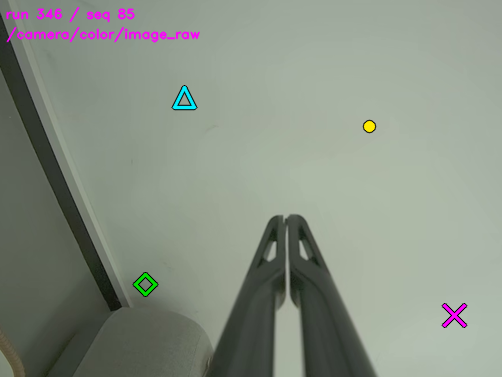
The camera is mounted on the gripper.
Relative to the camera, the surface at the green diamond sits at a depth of eight hundred two millimetres.
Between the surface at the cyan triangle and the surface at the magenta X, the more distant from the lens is the surface at the magenta X.
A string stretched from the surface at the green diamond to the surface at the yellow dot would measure seven hundred six millimetres.
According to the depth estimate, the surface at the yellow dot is five hundred twenty-six millimetres from the camera.
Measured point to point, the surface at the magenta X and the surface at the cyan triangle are nine hundred thirty millimetres apart.
